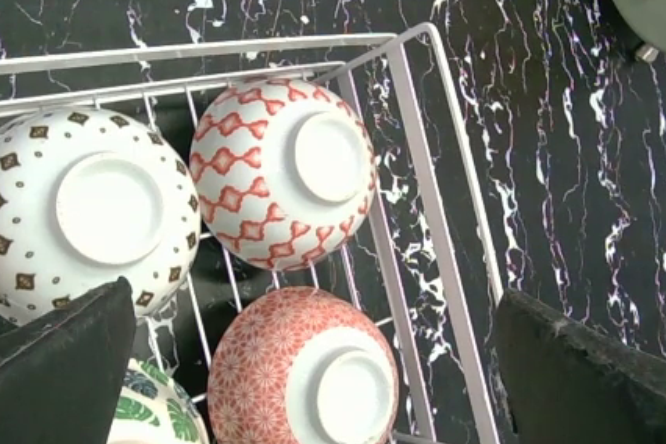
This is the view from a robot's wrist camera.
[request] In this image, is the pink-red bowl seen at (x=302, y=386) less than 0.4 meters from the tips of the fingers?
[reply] Yes
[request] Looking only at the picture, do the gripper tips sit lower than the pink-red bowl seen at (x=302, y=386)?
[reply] No
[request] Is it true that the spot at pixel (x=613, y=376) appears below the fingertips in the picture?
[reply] Yes
